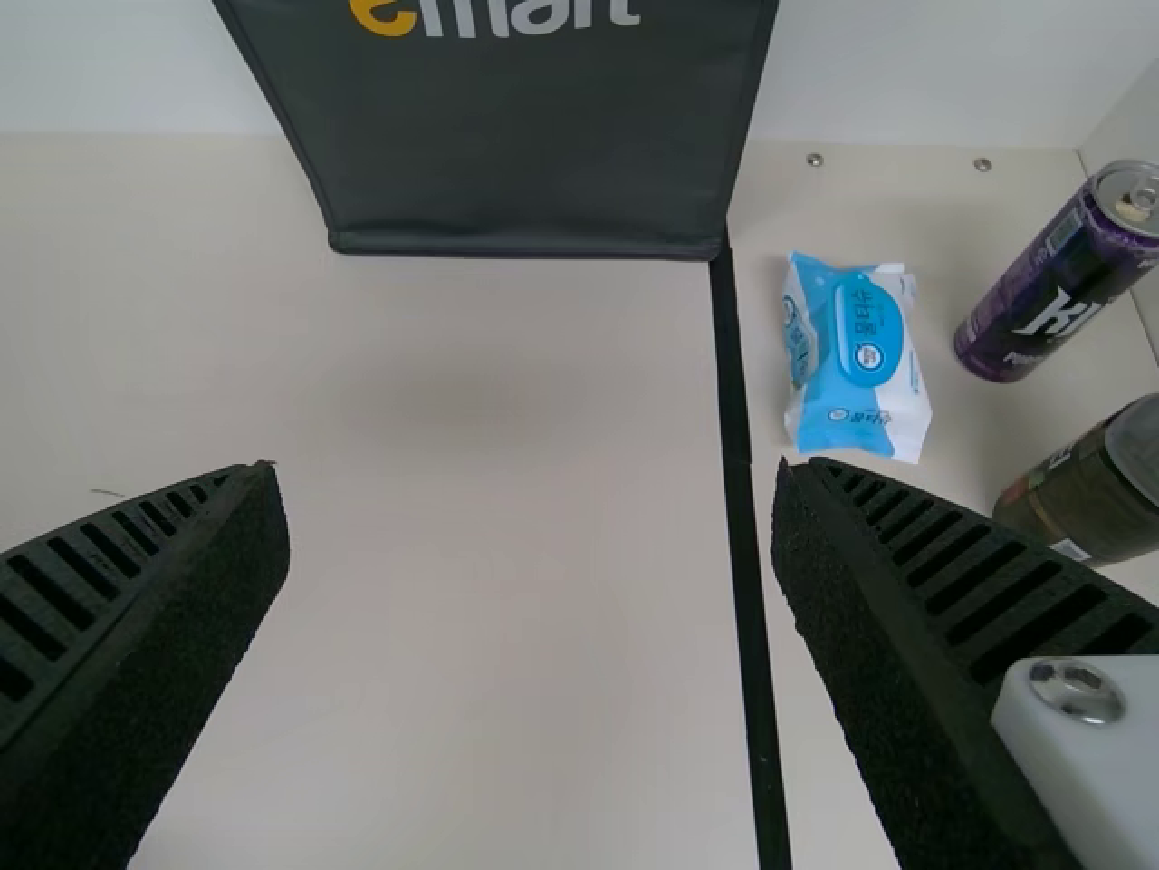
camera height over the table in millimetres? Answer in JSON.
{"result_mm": 436}
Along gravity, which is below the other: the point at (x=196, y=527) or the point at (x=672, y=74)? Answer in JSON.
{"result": "point at (x=672, y=74)"}
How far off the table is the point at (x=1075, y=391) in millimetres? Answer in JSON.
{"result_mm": 0}
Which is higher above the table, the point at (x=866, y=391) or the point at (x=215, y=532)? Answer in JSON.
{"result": "point at (x=215, y=532)"}
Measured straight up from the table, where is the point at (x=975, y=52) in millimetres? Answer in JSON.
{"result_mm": 83}
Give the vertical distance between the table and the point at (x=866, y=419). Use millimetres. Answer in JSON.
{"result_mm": 38}
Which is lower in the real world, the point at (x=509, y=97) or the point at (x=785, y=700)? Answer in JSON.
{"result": "point at (x=785, y=700)"}
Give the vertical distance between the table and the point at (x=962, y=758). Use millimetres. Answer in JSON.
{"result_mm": 369}
